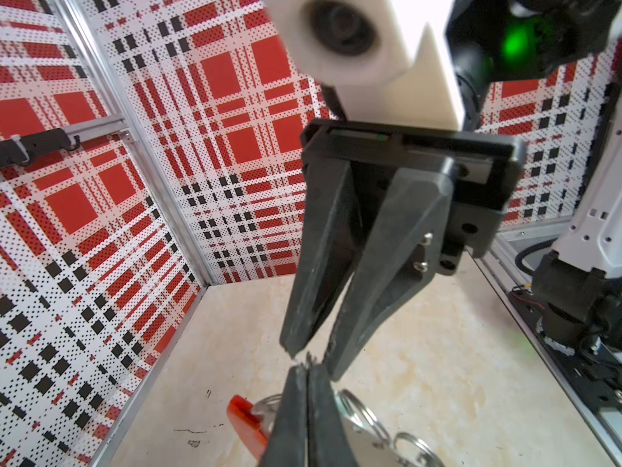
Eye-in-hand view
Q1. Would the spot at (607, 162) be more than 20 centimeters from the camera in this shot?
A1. Yep.

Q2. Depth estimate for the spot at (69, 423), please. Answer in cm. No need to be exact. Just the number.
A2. 45

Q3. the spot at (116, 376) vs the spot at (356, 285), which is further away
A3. spot at (116, 376)

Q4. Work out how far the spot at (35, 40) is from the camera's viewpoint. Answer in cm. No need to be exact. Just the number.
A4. 45

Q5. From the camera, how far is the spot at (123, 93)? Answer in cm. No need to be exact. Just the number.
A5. 58

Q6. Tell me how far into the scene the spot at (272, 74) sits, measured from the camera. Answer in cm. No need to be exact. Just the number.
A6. 55

